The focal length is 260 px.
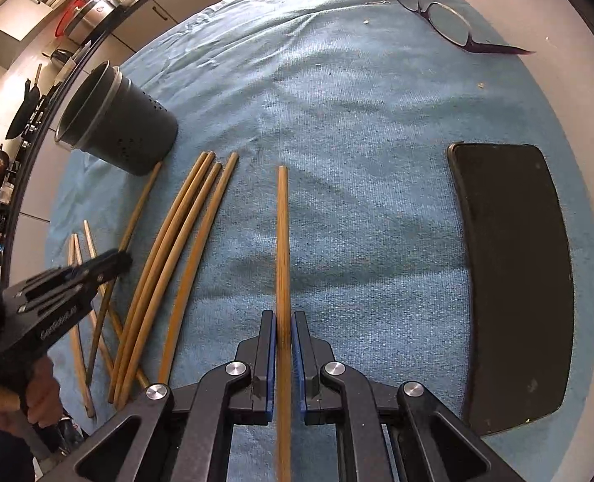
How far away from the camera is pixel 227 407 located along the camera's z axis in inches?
2.41

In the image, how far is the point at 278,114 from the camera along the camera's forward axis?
17.4cm

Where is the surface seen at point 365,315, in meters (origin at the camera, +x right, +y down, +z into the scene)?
(0.036, 0.038, 0.124)

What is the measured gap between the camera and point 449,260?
11.6 centimetres

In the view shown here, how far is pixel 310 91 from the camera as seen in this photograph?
170mm

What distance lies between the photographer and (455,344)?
4.10 inches

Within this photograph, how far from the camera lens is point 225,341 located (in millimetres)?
146

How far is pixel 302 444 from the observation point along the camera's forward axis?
0.114 m

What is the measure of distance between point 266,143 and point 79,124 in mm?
149

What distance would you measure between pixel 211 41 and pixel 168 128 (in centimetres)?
16.2

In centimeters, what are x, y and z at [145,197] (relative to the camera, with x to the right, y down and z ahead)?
(-13.6, -4.1, 19.9)

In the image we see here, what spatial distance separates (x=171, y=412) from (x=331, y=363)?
56 mm

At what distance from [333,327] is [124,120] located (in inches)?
8.46

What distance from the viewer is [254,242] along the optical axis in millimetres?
155

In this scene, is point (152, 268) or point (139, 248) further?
point (139, 248)

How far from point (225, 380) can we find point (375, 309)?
83 millimetres

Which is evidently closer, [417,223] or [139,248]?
[417,223]

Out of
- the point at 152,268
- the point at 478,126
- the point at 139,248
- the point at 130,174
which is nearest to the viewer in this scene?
the point at 478,126

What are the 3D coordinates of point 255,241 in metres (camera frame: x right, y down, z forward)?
(-0.025, 0.000, 0.155)

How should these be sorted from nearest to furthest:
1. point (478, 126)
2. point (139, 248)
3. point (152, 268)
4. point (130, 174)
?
point (478, 126), point (152, 268), point (139, 248), point (130, 174)

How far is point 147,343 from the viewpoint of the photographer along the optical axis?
0.542ft

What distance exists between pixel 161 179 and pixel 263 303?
15.0 centimetres

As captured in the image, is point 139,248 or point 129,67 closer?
point 139,248
